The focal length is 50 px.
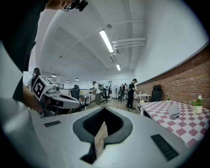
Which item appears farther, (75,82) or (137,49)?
(75,82)

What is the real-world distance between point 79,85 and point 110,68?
3.956 meters

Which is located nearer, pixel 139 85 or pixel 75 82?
pixel 139 85

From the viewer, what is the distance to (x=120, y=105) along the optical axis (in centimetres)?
289.5

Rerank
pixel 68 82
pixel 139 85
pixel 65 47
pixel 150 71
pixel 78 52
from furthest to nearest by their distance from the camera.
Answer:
pixel 68 82, pixel 139 85, pixel 78 52, pixel 65 47, pixel 150 71

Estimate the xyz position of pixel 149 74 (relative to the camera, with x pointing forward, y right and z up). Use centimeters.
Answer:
(158.0, 176.8, 34.6)

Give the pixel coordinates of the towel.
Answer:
(174,111)

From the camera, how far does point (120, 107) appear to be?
2.552 metres

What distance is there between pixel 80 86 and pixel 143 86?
18.915 ft

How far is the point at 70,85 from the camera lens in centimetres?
503.3

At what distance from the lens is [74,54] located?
110.13 inches

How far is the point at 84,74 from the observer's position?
545.8 cm

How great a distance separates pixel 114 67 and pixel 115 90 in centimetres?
247.5

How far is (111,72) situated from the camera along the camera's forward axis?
5393mm

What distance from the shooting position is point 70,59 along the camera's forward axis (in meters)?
3.241

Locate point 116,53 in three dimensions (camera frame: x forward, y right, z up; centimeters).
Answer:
(226.4, 55.3, 146.9)

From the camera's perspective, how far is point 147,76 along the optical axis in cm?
174.4

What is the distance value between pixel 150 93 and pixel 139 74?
1.622 metres
